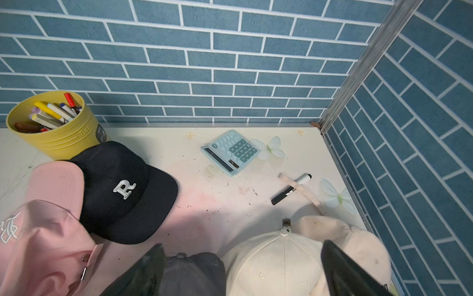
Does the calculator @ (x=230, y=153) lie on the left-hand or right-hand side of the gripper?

Left.

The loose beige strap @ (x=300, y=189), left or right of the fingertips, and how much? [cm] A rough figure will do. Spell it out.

Right: seventeen centimetres.

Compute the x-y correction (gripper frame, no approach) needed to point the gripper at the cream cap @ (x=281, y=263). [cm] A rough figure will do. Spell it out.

Right: seven centimetres; down: nineteen centimetres.

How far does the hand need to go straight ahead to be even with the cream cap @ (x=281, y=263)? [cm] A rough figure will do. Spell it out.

Eleven centimetres.

